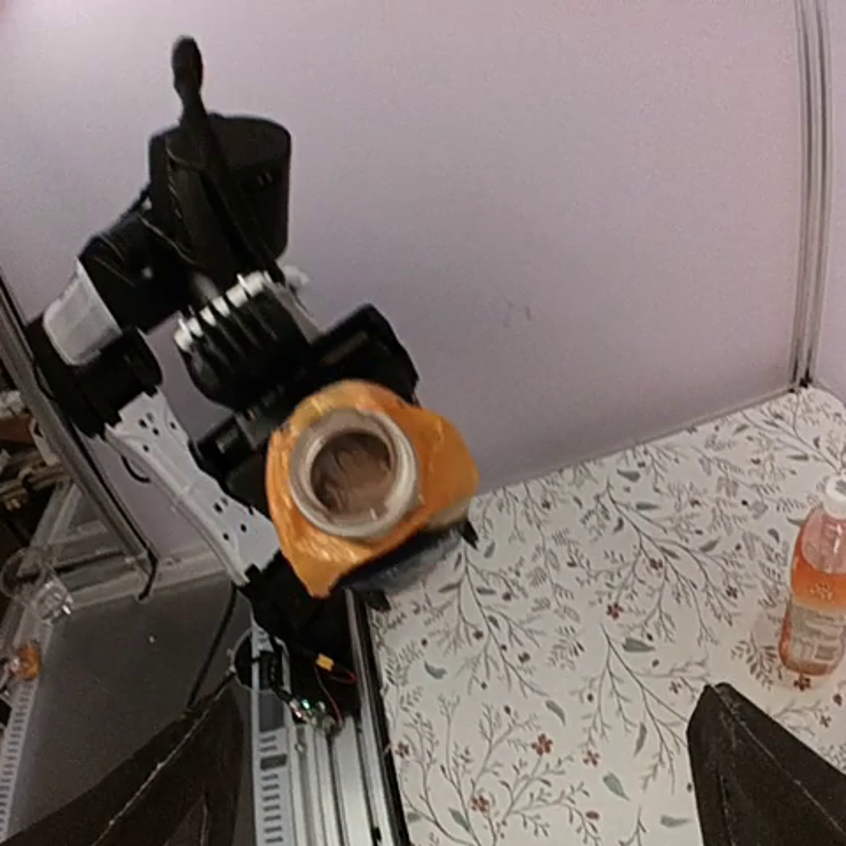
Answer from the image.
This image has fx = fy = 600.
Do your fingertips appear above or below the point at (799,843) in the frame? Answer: Above
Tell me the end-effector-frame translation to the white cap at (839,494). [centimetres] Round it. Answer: Right 28 cm / down 13 cm / forward 26 cm
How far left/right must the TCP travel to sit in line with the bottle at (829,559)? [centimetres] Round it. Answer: Right 29 cm
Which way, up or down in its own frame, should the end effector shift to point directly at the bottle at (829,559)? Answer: Down
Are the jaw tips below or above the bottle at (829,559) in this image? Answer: Below
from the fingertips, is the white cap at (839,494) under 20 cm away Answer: Nope
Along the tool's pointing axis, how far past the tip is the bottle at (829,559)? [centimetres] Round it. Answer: About 25 cm
